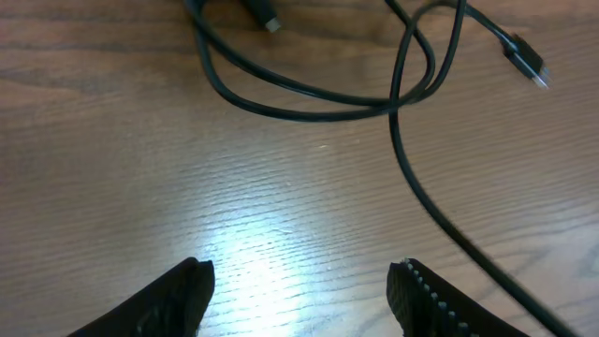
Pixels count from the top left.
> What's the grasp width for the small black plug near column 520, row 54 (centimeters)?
roughly 1.6 cm
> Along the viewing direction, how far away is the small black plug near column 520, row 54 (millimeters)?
roughly 210 mm
